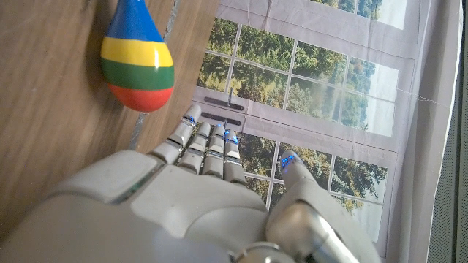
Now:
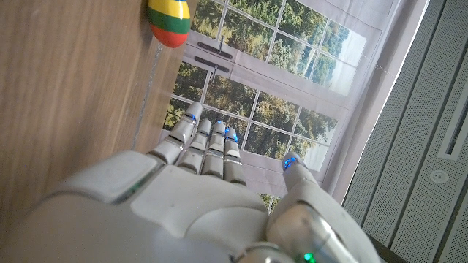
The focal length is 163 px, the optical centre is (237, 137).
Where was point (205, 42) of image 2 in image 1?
[212, 96]
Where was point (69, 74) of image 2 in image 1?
out of view
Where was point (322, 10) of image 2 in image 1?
[339, 48]
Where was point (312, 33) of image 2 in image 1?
[332, 72]
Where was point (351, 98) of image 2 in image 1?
[397, 138]
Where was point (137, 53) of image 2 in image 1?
[86, 128]
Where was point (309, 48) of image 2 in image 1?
[332, 88]
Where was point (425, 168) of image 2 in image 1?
out of view
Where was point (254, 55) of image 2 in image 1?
[269, 103]
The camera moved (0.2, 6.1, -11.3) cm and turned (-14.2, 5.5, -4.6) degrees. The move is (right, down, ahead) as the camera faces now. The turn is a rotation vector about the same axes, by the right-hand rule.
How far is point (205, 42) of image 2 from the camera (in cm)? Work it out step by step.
Match in image 1: (212, 96)
Lens distortion: small, but non-square pixels can throw off triangulation
Depth by eye ~ 57.5 cm
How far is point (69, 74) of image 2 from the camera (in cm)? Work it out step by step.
Match in image 1: out of view, so can't triangulate
Depth by eye ~ 13.4 cm
